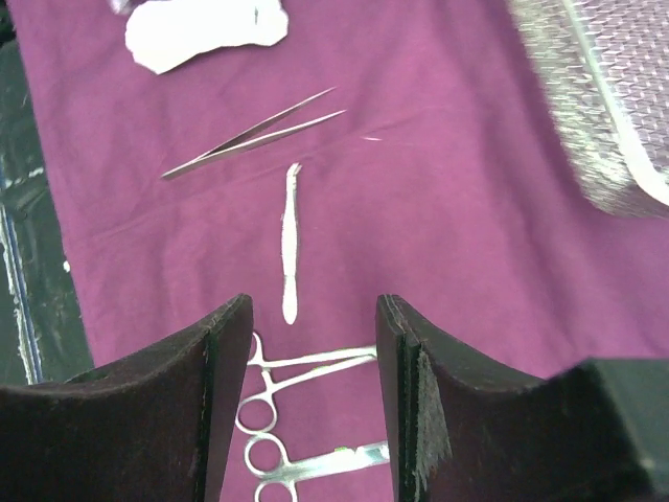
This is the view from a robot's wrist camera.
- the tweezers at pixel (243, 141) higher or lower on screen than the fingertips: higher
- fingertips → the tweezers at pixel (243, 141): 16.8 centimetres
